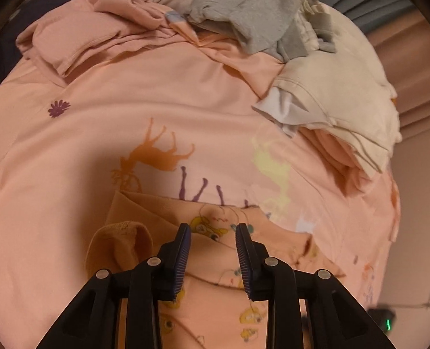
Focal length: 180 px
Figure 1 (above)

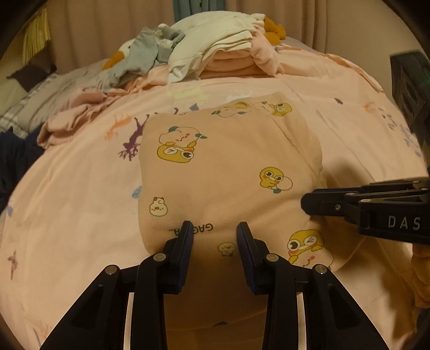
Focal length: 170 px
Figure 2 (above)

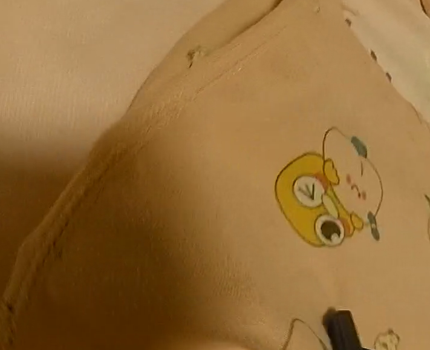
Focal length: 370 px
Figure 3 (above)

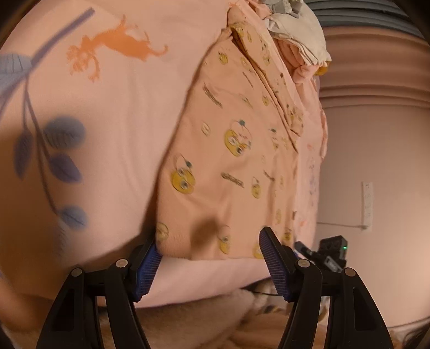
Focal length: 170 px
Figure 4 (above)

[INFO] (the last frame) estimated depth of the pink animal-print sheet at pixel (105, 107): 80 mm
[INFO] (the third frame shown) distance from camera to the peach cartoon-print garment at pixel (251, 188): 106 mm
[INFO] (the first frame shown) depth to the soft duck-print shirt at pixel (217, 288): 141 mm
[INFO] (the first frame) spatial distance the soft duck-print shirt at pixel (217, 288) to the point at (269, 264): 98 mm
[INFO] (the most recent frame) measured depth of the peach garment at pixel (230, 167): 171 mm
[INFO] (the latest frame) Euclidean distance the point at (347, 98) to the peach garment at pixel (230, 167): 1902 mm
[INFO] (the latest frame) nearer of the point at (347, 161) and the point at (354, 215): the point at (354, 215)
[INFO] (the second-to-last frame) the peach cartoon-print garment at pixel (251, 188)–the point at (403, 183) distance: 83 mm
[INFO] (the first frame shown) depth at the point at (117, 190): 133 mm
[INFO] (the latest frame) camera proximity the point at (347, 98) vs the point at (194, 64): the point at (194, 64)
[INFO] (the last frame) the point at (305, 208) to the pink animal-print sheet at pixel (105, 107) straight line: 621 mm
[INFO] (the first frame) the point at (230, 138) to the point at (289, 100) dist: 114 mm
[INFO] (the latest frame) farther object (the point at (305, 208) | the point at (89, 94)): the point at (305, 208)
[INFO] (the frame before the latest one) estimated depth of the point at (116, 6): 120 mm
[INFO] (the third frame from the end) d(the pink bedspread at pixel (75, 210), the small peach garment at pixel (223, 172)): 181 mm
